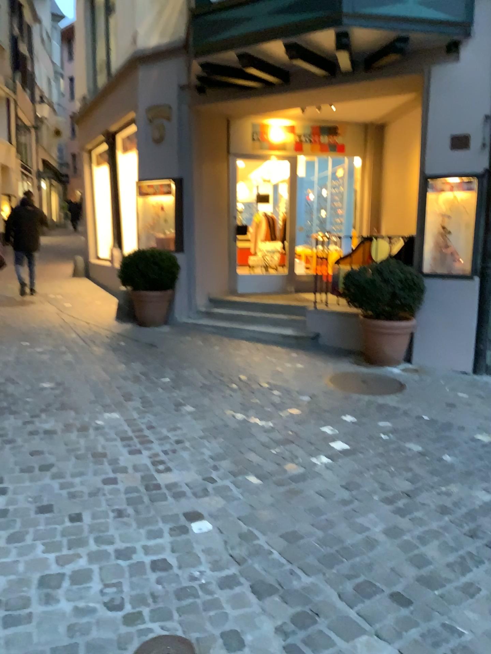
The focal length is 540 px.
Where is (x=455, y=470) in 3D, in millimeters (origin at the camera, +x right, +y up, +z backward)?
(1207, -862, -3094)

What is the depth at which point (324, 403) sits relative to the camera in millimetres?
4180

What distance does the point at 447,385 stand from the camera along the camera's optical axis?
15.6ft

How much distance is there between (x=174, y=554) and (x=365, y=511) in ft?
3.16

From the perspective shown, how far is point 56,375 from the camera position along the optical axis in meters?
4.62

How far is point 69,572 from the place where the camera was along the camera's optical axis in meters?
2.05

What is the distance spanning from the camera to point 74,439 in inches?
130

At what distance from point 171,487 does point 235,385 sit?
5.91 feet

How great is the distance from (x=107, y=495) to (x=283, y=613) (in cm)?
113

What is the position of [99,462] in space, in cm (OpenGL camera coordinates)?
(-81, -80, -302)

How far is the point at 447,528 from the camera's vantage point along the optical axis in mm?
2469

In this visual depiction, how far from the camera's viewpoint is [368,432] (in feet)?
11.9

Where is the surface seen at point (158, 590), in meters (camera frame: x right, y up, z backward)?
(-0.31, -0.99, -1.98)

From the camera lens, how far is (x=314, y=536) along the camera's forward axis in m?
2.36

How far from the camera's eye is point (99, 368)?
16.1 ft

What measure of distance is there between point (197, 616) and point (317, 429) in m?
1.92

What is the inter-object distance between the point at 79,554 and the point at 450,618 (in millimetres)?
1414
